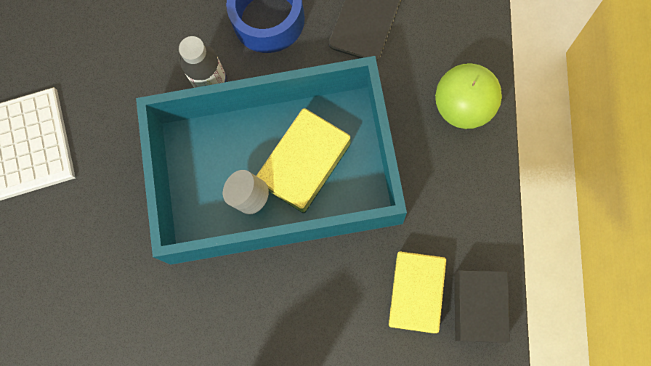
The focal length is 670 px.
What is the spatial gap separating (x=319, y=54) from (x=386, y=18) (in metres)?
0.10

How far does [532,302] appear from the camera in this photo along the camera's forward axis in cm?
168.2

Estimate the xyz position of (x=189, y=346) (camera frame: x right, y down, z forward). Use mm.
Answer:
(-167, 201, 829)

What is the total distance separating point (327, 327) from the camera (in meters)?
0.83

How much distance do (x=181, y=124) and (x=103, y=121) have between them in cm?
10.8

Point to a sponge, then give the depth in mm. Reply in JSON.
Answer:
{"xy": [304, 160], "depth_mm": 840}

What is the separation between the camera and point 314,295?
83.6 cm

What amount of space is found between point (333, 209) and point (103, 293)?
0.31 metres

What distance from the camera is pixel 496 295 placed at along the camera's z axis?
2.557 feet

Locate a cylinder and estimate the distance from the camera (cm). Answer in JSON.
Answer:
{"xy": [245, 192], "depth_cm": 79.7}

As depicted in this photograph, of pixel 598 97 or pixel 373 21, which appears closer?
pixel 373 21

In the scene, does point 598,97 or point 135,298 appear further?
point 598,97

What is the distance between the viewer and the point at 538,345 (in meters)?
1.66

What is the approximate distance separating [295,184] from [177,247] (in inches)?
6.37

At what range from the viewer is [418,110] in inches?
34.87

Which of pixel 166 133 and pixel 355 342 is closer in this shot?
pixel 355 342

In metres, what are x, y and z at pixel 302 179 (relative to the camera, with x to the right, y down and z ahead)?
(-0.028, -0.004, 0.834)

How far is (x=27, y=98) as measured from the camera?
90.4cm

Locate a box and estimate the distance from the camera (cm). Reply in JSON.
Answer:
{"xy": [482, 306], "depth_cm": 77.7}

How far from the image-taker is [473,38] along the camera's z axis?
906 millimetres
